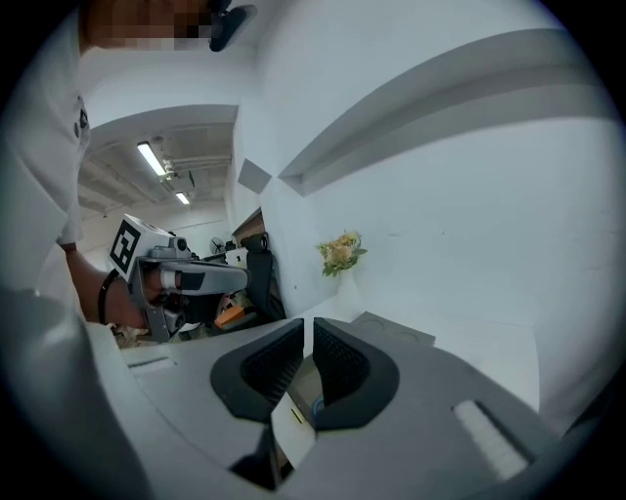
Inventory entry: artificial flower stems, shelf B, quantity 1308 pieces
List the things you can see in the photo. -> Black gripper jaws, a person in a white top, a gray device with a square marker, flowers, white walls and ceiling lights are in view.
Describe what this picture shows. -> A fisheye view from a gripper with black jaws shows a person in a white top beside a second gray device with a black-and-white square marker, in a white-walled room with a bunch of flowers.
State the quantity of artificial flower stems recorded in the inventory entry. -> The recorded quantity is 1308 pieces.
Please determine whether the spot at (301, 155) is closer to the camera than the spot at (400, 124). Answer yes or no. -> no
